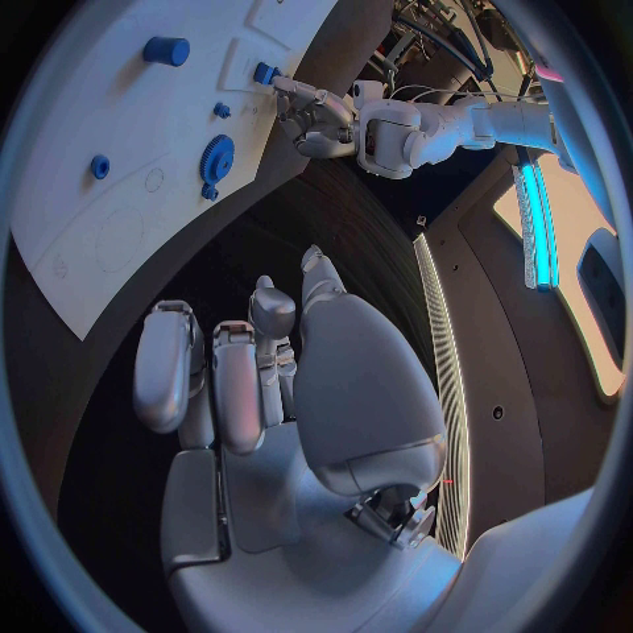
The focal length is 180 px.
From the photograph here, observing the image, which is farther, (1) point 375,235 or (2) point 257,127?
(1) point 375,235

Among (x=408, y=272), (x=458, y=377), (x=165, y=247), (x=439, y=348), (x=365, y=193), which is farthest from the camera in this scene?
(x=365, y=193)

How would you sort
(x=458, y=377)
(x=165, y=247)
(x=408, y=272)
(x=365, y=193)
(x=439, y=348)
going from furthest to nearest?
(x=365, y=193) → (x=408, y=272) → (x=439, y=348) → (x=458, y=377) → (x=165, y=247)

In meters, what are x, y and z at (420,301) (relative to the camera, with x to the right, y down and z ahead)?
(1.124, -0.122, 1.640)

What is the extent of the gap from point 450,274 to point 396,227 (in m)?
1.091

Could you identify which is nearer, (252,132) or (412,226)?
(252,132)

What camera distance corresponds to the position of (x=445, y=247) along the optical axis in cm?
195.1

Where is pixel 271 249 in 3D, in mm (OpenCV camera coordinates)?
(-155, -204, 658)

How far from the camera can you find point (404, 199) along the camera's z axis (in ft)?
8.227

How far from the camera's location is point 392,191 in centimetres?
251.6

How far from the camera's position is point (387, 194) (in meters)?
2.556

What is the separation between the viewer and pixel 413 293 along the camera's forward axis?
62.73 inches

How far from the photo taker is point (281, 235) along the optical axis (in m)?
0.737

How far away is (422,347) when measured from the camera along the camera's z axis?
49.29 inches

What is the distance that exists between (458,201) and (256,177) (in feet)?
10.823

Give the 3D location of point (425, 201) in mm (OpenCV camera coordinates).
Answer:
(1914, -1547, 2396)

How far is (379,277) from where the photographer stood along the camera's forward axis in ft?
4.044

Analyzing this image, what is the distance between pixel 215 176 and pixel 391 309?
3.845 feet

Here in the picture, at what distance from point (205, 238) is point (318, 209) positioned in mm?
961

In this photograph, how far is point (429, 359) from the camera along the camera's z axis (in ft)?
4.123

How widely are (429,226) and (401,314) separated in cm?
226.3

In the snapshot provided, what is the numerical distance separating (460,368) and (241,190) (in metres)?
1.632

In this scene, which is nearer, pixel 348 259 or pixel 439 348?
pixel 348 259
